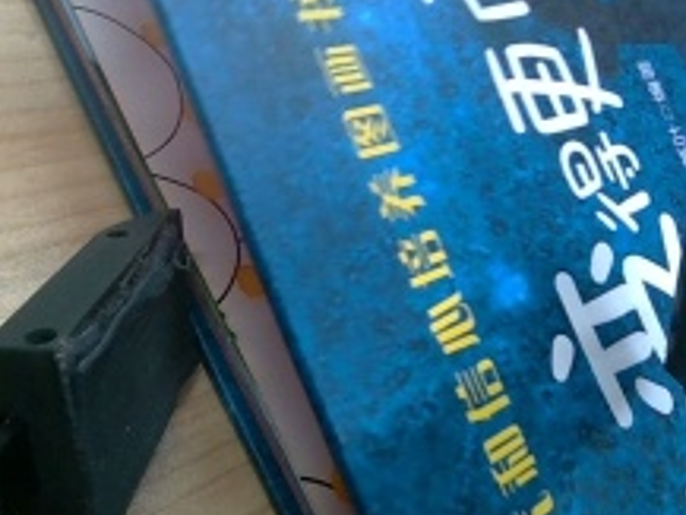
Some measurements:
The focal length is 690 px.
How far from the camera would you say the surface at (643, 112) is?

5.5 in

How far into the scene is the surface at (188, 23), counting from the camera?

3.5 in

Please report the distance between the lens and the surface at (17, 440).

2.5 in

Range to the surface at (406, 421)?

3.4 in

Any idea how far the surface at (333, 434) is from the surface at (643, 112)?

3.9 in

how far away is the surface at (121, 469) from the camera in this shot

2.8 in

